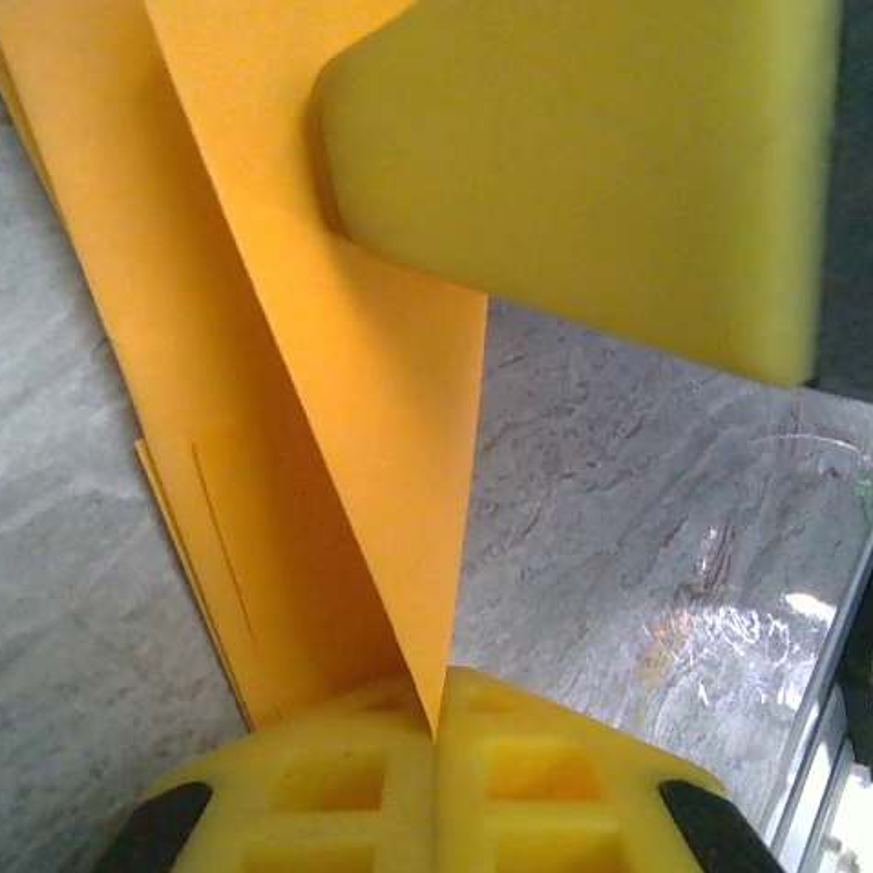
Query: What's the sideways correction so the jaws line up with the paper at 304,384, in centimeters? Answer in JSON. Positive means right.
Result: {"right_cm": -1.3}
